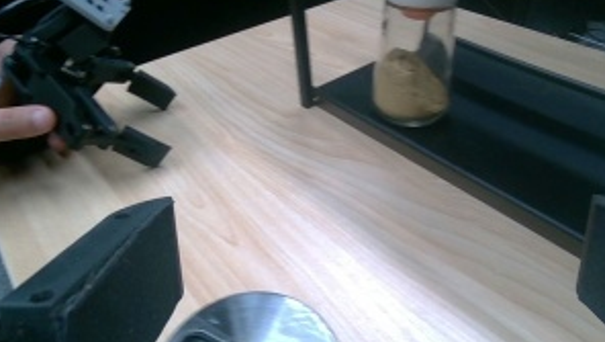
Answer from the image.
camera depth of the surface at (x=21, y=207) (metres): 0.338
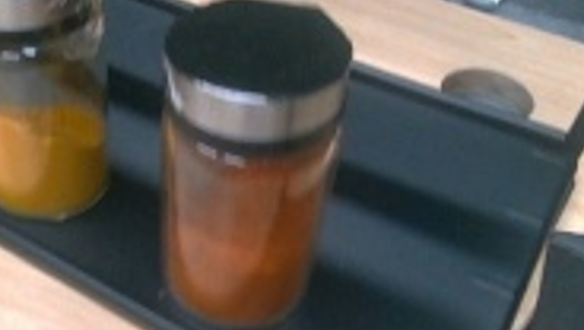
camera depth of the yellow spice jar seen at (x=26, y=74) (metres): 0.229
